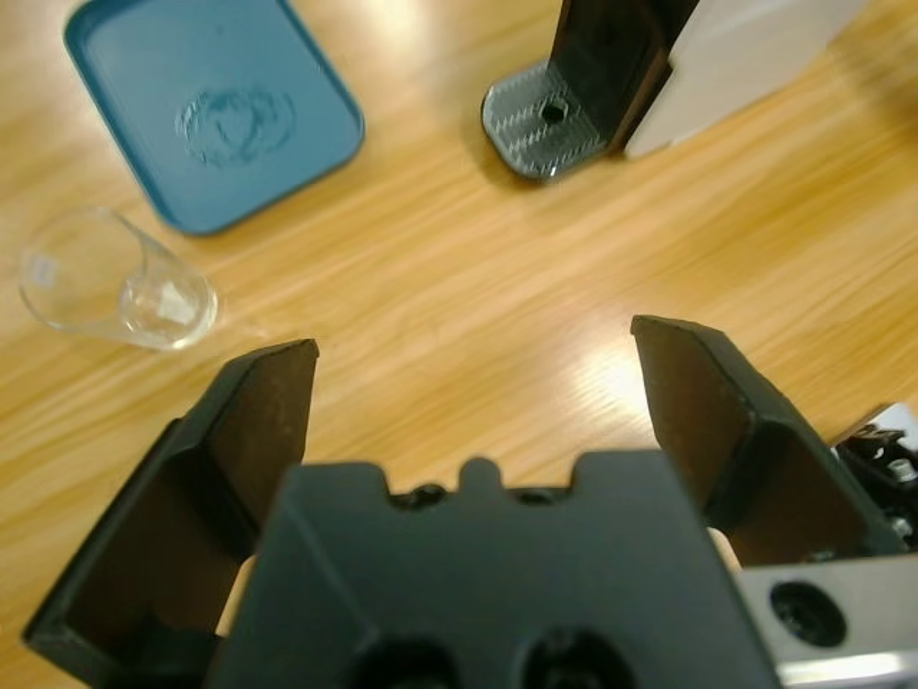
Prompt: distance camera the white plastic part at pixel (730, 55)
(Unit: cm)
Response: roughly 25.5 cm

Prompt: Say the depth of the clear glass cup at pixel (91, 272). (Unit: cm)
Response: roughly 30.9 cm

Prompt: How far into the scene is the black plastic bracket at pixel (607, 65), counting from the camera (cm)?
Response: roughly 27.5 cm

